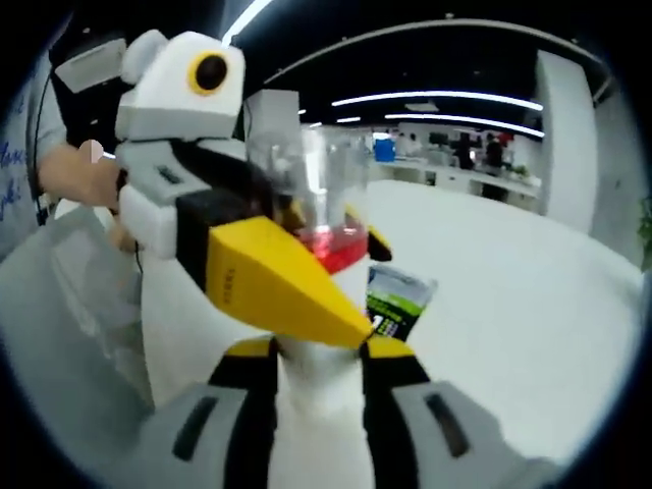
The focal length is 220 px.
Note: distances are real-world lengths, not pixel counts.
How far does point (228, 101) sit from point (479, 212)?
721mm

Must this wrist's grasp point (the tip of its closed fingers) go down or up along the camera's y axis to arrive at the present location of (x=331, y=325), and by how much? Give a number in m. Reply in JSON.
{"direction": "up", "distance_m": 0.033}

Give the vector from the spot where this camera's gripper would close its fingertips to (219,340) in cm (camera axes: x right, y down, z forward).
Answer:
(-11.3, 4.2, 5.1)

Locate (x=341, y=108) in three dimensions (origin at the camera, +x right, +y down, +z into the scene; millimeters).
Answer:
(557, -3670, 5005)

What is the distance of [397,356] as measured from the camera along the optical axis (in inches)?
3.23

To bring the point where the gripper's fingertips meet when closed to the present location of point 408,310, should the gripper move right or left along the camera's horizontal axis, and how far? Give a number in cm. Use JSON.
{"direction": "right", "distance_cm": 8.0}

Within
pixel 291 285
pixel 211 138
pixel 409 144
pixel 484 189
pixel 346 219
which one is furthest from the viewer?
pixel 409 144

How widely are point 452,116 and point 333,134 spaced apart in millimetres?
5788

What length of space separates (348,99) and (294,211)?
227.17 inches

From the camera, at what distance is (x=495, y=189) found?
2.079 m

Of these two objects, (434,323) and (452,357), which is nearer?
(452,357)

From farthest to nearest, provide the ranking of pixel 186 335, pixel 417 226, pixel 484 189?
1. pixel 484 189
2. pixel 417 226
3. pixel 186 335

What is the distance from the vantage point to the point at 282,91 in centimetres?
388.0

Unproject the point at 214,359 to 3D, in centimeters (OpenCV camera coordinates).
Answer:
(-9.8, 10.7, 15.7)

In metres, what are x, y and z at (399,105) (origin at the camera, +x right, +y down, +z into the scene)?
(2.042, -3.573, 4.457)

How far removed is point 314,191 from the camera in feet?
0.221

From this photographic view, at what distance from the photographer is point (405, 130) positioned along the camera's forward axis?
4668 mm

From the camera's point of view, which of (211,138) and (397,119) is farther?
(397,119)

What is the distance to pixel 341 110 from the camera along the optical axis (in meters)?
5.044

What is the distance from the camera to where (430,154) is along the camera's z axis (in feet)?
9.545

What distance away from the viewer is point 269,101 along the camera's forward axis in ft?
12.444

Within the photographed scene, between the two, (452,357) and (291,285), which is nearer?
(291,285)

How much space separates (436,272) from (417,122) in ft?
18.882

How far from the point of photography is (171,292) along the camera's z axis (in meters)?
0.247

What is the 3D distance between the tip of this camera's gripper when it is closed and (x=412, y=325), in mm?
99

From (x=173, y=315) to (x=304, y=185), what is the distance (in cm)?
24.9

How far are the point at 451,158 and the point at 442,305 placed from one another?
358.1cm
